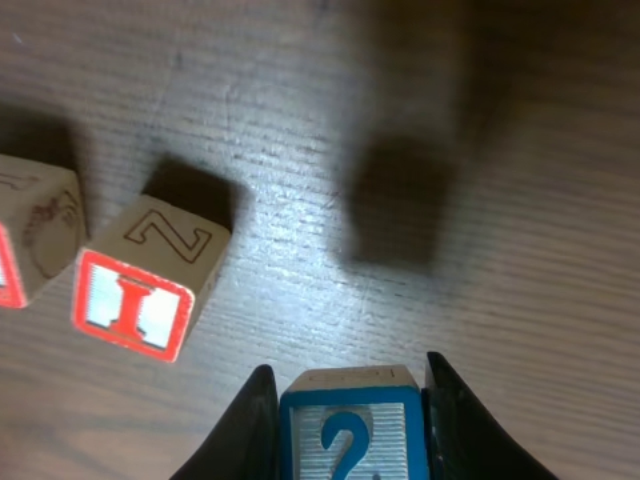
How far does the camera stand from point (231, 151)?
119 mm

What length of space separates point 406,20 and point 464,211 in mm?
51

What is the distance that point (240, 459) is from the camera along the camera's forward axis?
0.202 ft

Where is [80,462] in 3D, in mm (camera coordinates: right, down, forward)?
(-116, 107, 213)

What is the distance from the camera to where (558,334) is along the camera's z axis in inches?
5.33

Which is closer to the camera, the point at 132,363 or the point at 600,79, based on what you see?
the point at 600,79

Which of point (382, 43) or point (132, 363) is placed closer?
point (382, 43)

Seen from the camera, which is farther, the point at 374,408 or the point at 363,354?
the point at 363,354

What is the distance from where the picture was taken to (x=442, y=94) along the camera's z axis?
0.103 m

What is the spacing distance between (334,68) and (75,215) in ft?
0.288

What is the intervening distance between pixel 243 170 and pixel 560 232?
90 millimetres

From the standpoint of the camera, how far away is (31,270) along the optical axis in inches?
4.59

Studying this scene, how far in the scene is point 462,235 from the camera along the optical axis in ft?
0.401

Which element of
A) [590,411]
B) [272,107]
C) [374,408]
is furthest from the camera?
[590,411]

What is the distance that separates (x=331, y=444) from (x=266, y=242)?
6.5 centimetres

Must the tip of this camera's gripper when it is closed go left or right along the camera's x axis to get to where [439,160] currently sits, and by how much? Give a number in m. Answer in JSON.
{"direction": "right", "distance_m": 0.028}

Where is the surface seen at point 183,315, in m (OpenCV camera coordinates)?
(-0.035, 0.019, 0.112)

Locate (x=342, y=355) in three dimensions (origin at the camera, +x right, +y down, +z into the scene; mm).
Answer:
(8, 41, 152)

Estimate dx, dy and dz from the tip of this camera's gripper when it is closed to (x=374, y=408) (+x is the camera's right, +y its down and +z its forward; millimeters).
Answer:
(7, -2, -12)

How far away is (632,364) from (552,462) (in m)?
0.057

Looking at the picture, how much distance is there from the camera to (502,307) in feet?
0.437

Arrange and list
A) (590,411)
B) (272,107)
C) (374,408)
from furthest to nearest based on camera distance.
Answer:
(590,411)
(272,107)
(374,408)

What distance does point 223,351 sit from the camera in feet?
0.523

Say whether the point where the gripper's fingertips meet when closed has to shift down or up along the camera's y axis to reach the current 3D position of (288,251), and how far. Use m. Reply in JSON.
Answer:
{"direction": "up", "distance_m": 0.031}

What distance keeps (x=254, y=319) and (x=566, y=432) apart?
12.4 cm

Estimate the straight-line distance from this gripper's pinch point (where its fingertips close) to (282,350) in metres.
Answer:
0.063

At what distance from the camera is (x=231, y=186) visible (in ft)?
0.407
